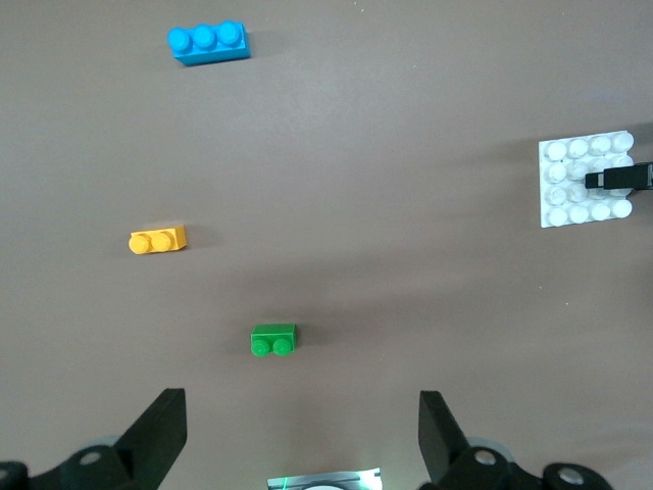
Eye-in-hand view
The physical width of the green brick at (272, 338) comes out to 6.5cm.
From the camera's viewpoint, the closer of the green brick at (272, 338) and the blue brick at (208, 44) is the blue brick.
